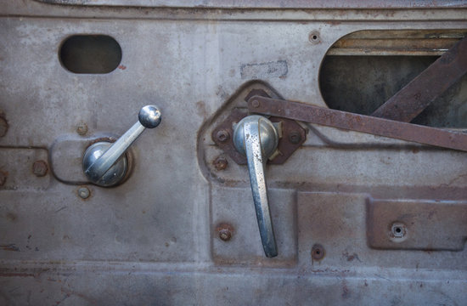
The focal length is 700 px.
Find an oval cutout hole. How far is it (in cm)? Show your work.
Position in the image: (90, 53)
Endpoints: (59, 53), (120, 54)
Size in the image = √((120 − 59)² + (54 − 53)²) = 61 px
Real size ≈ 6.2 cm
Depth = focal length × real size ÷ size in the image = 700 × 6.2 ÷ 61 = 71.1 cm
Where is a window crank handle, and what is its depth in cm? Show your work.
Position in the image: (114, 154)
Endpoints: (89, 180), (157, 108)
Size in the image = √((157 − 89)² + (180 − 108)²) = 99 px
Real size ≈ 9.0 cm
Depth = focal length × real size ÷ size in the image = 700 × 9.0 ÷ 99 = 63.6 cm
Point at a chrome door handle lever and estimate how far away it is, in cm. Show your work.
Position in the image: (257, 155)
Endpoints: (254, 115), (269, 256)
Size in the image = √((269 − 254)² + (256 − 115)²) = 142 px
Real size ≈ 12.8 cm
Depth = focal length × real size ÷ size in the image = 700 × 12.8 ÷ 142 = 63.1 cm
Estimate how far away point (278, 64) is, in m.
0.662
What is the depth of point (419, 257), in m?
0.666
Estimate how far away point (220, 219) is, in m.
0.675
